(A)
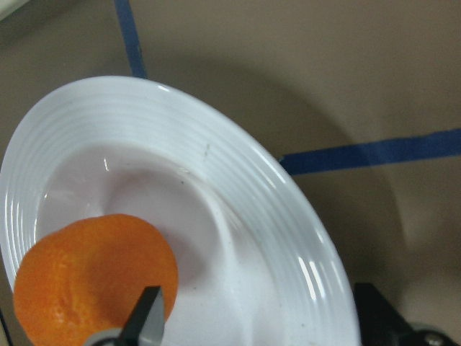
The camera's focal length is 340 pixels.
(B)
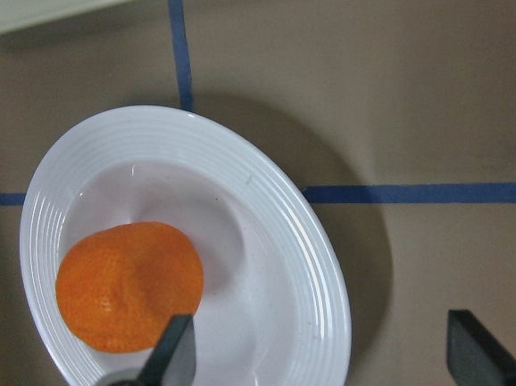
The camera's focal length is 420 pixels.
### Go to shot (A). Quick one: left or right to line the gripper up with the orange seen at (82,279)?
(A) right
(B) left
B

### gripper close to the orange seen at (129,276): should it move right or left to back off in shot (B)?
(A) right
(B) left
A

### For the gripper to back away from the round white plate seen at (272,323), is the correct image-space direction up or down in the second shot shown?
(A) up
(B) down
A

